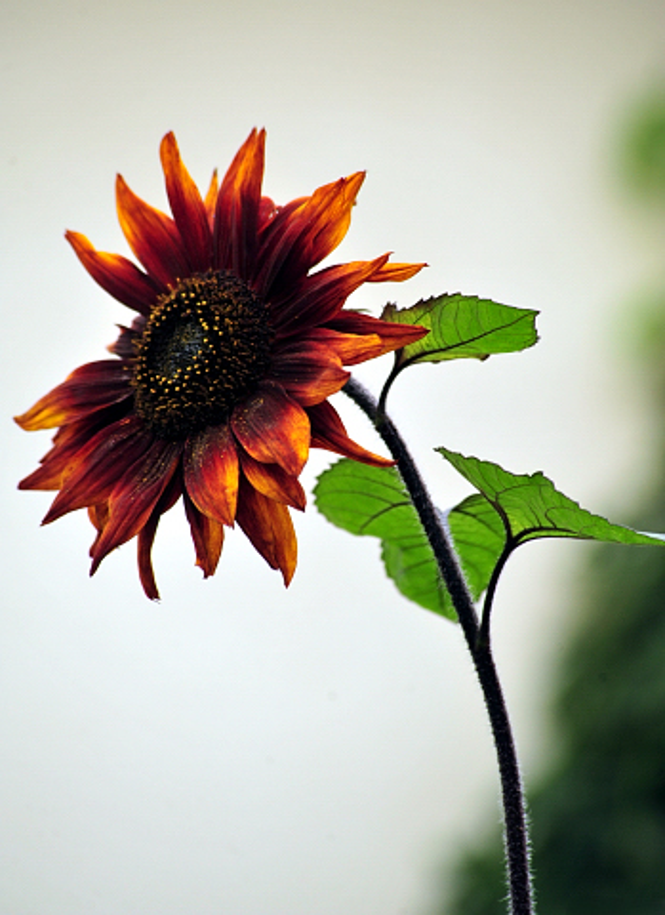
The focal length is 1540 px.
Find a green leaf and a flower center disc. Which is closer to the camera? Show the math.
Green leaf: at (406, 534), depth ≈ 54.8 cm
Flower center disc: at (201, 353), depth ≈ 45.0 cm
Comparison: 45.0 < 54.8
Closer to the camera: flower center disc
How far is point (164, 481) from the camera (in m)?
0.439
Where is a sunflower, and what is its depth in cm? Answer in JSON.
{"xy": [214, 366], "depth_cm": 45.1}
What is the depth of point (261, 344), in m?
0.449
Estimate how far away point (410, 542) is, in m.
0.551
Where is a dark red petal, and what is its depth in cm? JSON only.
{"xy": [241, 208], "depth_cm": 45.6}
